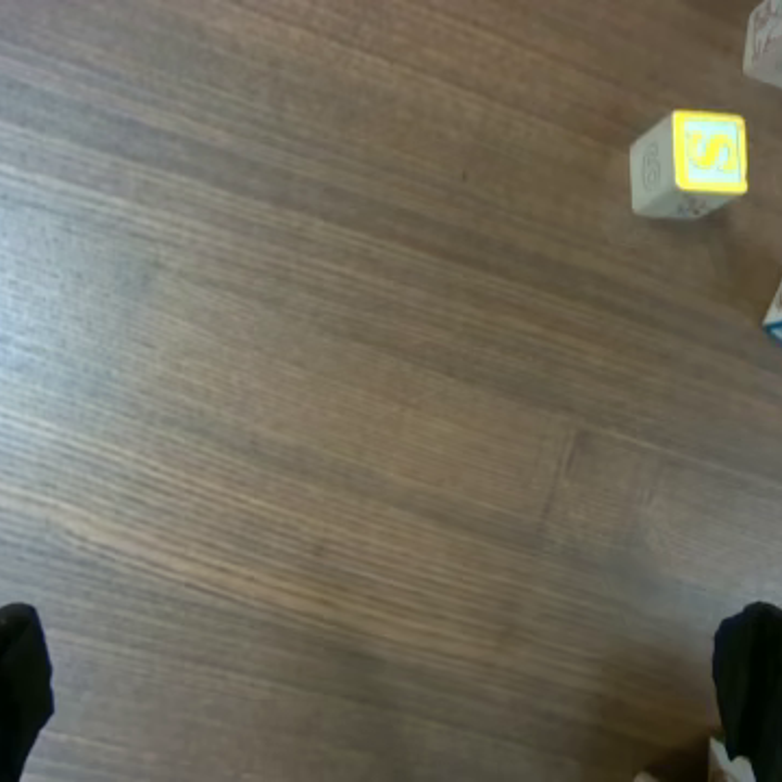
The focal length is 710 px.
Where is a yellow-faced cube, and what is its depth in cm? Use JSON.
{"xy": [689, 148], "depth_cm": 25.2}
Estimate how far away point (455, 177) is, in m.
0.268
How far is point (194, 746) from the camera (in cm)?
23.3
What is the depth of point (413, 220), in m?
0.264
